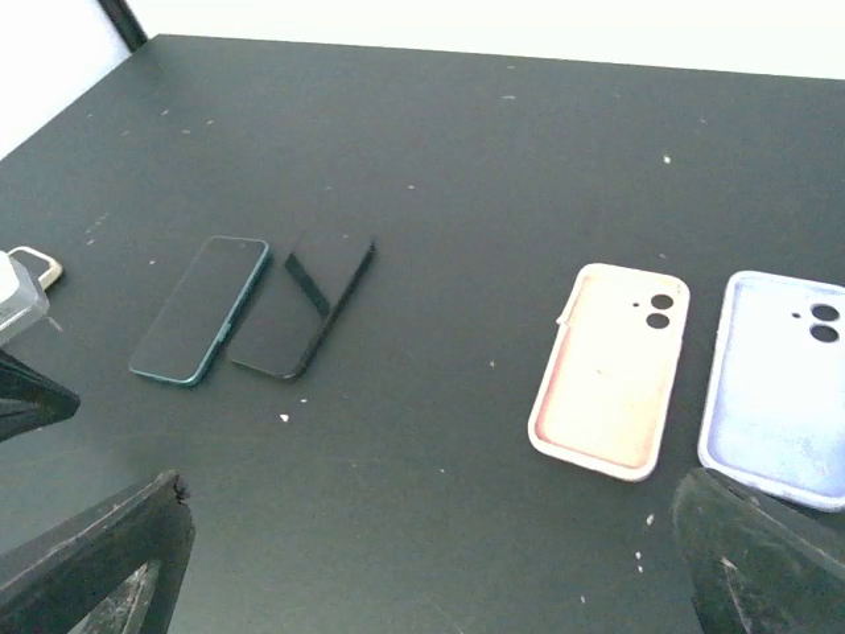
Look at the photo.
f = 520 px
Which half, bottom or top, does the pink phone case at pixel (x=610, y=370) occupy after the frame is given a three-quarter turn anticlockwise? bottom
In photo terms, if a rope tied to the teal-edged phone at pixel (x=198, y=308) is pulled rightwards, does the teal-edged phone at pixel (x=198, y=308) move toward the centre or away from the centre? toward the centre
